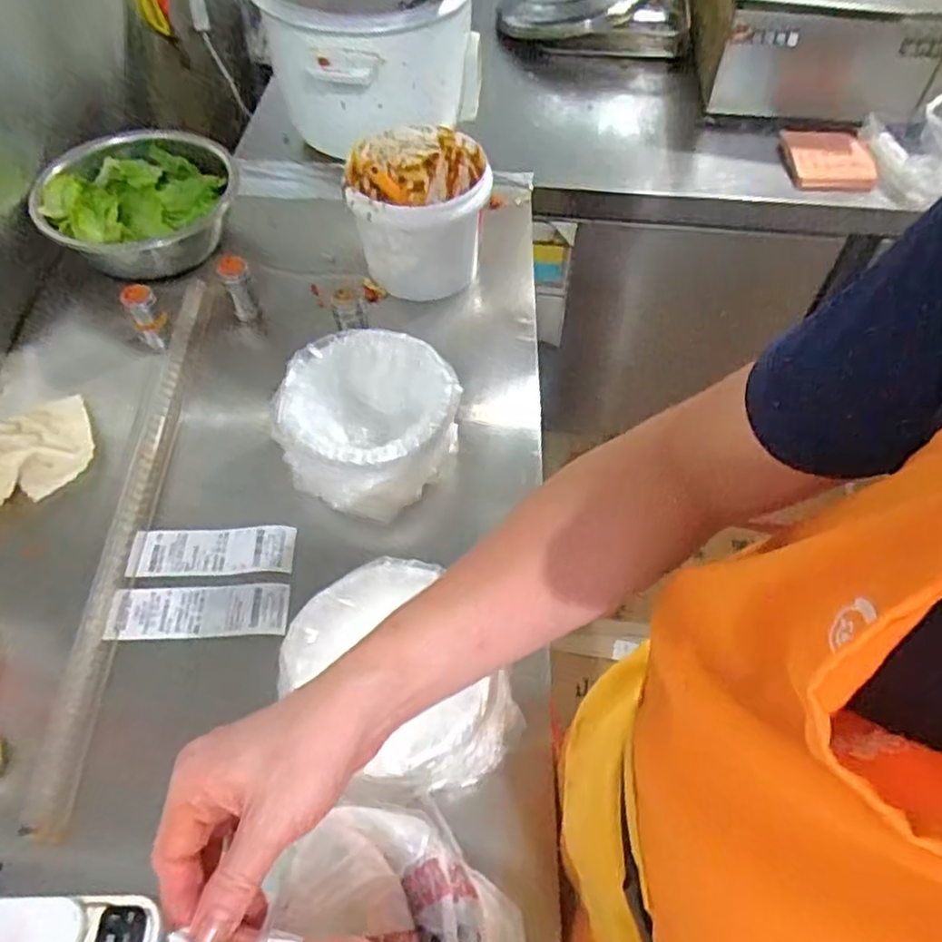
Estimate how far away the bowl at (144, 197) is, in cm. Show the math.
Edge pixels: (29, 197), (231, 197)
Real span ≈ 29.2 cm
Span in pixels = 231 - 29 = 202 px
Focal length ≈ 690 px
Distance from the camera = focal length × real span / span in pixels = 690 × 29.2 / 202 = 99.7 cm
